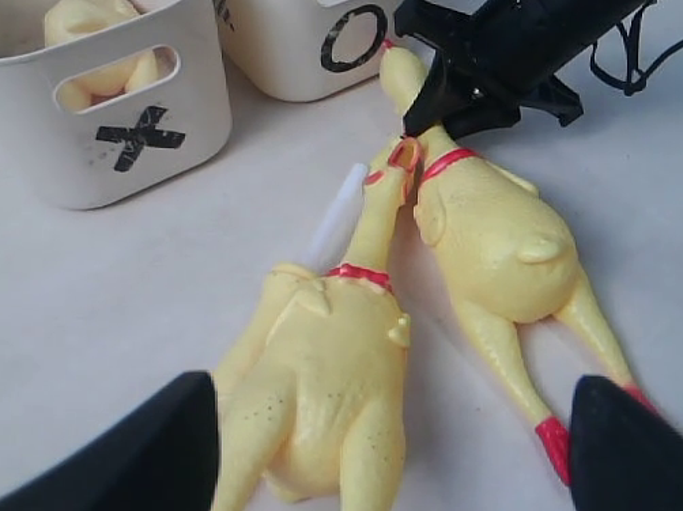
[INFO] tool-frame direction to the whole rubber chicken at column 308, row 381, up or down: down
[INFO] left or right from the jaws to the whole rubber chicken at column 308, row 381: left
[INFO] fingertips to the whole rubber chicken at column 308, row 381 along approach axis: 18.7cm
